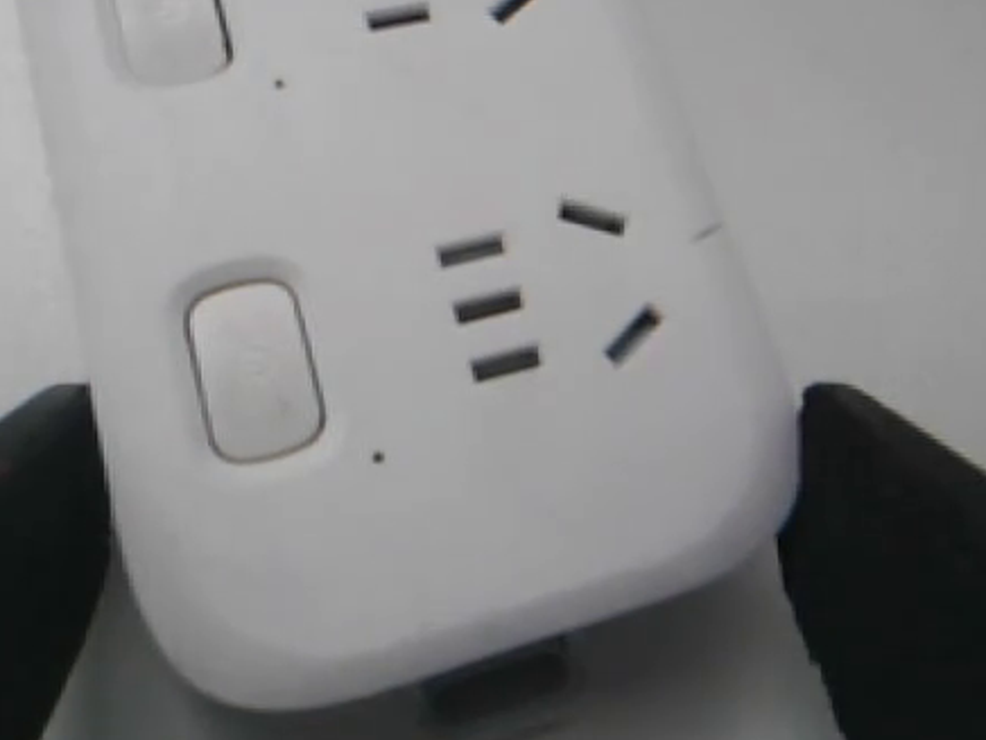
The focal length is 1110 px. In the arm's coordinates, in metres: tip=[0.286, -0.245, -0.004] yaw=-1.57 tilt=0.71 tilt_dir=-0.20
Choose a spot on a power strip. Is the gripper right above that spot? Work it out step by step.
Power strip: at (401, 150)
Where the gripper would land: (459, 511)
Error right in the picture ≈ -0.010 m
Error up in the picture ≈ 0.032 m
Picture right, in the arm's axes = (cos(yaw), sin(yaw)) = (cos(-1.57), sin(-1.57)) = (0.001, -1.000)
Picture up, in the arm's axes = (-sin(yaw), cos(yaw)) = (1.000, 0.001)
Move = error right · picture right + error up · picture up = -0.010 · (0.001, -1.000) + 0.032 · (1.000, 0.001) = (0.032, 0.010) m
New position = tip + move = (0.286, -0.245) + (0.032, 0.010) = (0.318, -0.235) m
Length of the move = √(0.032² + 0.010²) = 0.034 m
Lined up (within 0.02 m)? 0.034 ≥ 0.02, so no
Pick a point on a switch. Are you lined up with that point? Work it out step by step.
Switch: at (252, 370)
Where the gripper would land: (459, 511)
Error right in the picture ≈ -0.023 m
Error up in the picture ≈ 0.011 m
Picture right, in the arm's axes = (cos(yaw), sin(yaw)) = (cos(-1.57), sin(-1.57)) = (0.001, -1.000)
Picture up, in the arm's axes = (-sin(yaw), cos(yaw)) = (1.000, 0.001)
Move = error right · picture right + error up · picture up = -0.023 · (0.001, -1.000) + 0.011 · (1.000, 0.001) = (0.011, 0.023) m
New position = tip + move = (0.286, -0.245) + (0.011, 0.023) = (0.297, -0.222) m
Length of the move = √(0.011² + 0.023²) = 0.025 m
Lined up (within 0.02 m)? 0.025 ≥ 0.02, so no
